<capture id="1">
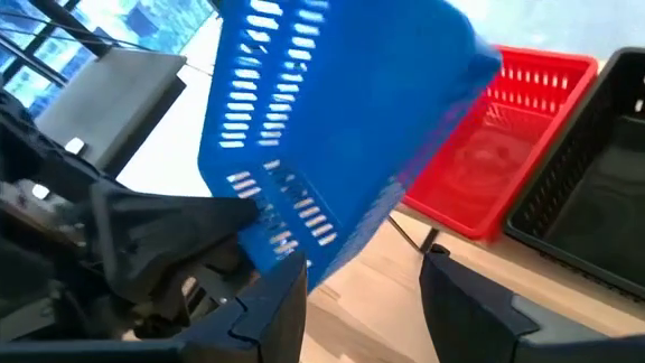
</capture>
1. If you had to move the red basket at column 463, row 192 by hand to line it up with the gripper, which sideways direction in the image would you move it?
left
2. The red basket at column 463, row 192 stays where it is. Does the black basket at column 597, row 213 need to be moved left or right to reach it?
left
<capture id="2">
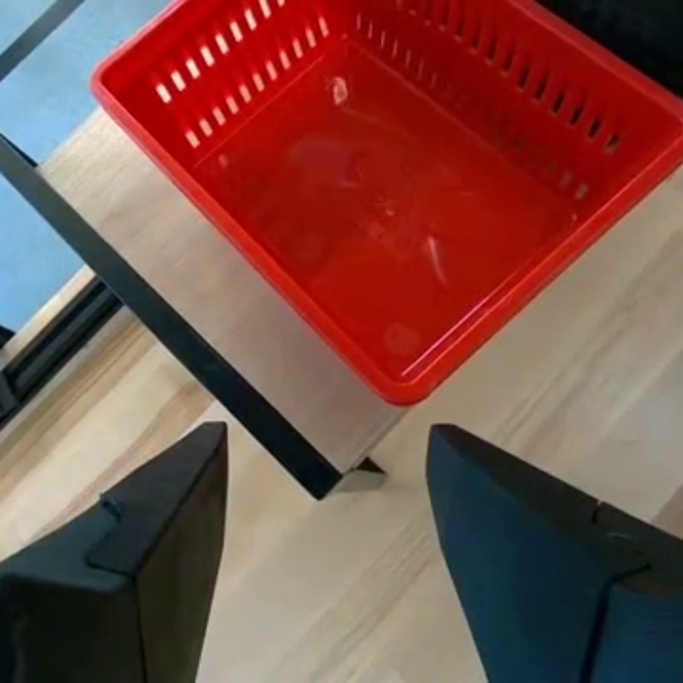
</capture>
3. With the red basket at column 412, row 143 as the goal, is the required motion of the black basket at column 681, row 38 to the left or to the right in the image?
left
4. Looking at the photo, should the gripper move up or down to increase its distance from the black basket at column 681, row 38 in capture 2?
down
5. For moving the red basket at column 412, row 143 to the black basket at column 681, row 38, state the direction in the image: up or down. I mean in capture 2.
up
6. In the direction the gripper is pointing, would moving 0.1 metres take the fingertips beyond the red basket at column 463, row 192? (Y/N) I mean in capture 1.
N
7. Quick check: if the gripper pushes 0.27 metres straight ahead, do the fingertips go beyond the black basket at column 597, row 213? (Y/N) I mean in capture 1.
Y
